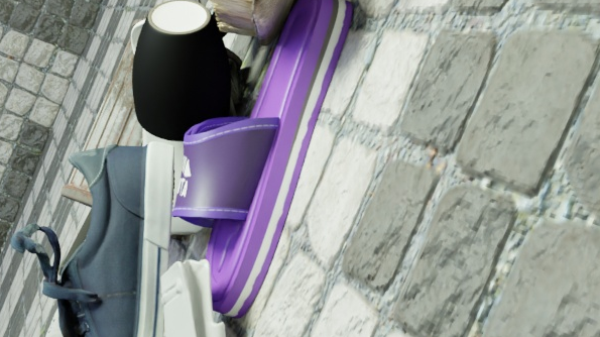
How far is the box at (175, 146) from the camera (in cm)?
86.4
